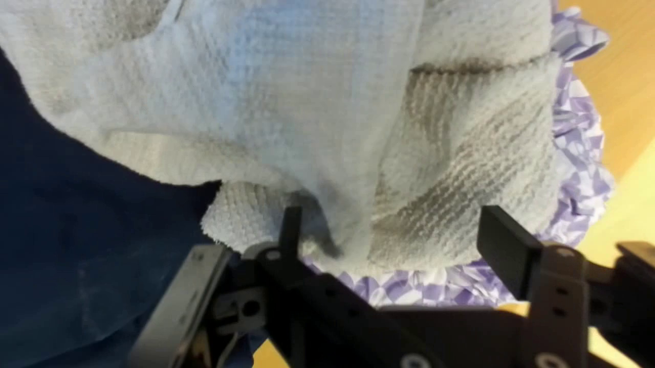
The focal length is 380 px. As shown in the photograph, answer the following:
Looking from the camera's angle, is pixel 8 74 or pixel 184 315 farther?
pixel 8 74

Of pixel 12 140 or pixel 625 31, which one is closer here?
pixel 12 140

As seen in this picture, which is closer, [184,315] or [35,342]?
[184,315]

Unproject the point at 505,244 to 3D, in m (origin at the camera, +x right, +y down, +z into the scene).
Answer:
(0.063, 0.021, 0.133)

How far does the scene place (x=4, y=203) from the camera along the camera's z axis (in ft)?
0.554

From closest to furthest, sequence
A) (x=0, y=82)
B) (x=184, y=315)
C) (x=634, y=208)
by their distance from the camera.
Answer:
1. (x=184, y=315)
2. (x=0, y=82)
3. (x=634, y=208)

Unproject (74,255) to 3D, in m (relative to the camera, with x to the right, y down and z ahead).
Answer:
(-0.125, 0.034, 0.184)

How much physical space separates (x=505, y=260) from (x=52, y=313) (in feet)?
0.696

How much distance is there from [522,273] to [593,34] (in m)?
0.139

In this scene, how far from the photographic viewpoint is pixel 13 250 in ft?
0.566

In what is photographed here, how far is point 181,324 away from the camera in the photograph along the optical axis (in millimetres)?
84

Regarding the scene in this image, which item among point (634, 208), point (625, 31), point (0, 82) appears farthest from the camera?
point (634, 208)

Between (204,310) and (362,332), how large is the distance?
4.0 cm

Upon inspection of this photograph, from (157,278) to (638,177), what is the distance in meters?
0.381

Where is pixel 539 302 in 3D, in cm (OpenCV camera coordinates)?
(4.8, 2.7, 8.6)

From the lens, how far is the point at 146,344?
0.079 meters

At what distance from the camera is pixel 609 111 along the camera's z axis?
0.897ft

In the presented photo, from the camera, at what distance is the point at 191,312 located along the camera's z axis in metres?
0.088

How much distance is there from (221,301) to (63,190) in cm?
12.6

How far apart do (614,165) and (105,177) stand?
0.363 metres

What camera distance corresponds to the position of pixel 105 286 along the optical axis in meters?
0.196

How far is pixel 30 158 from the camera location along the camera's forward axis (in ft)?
0.560

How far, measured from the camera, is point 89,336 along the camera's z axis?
0.203 meters
